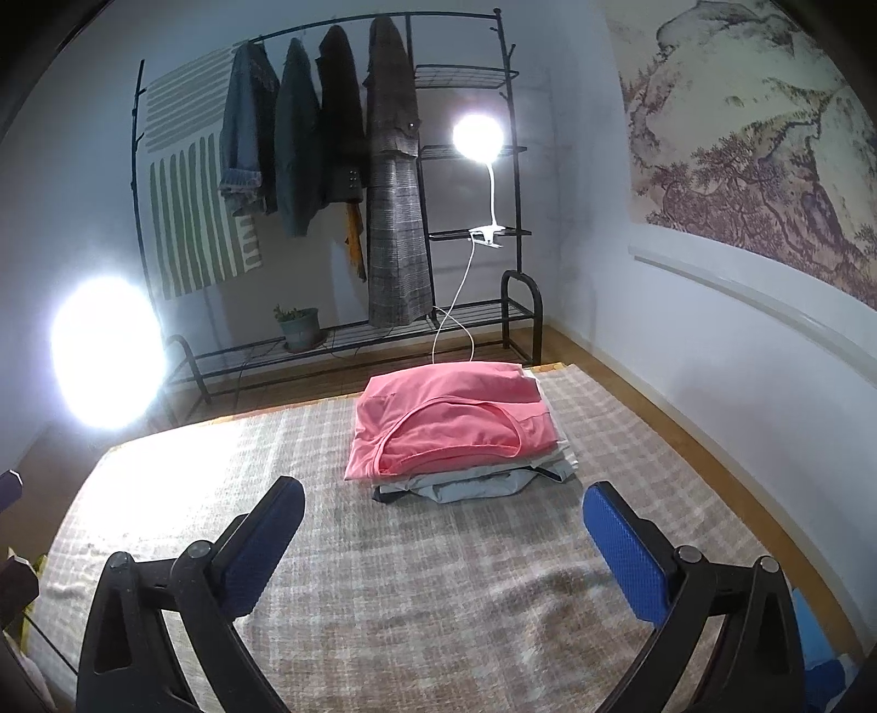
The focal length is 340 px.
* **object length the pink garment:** 26.6 centimeters
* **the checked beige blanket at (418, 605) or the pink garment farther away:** the pink garment
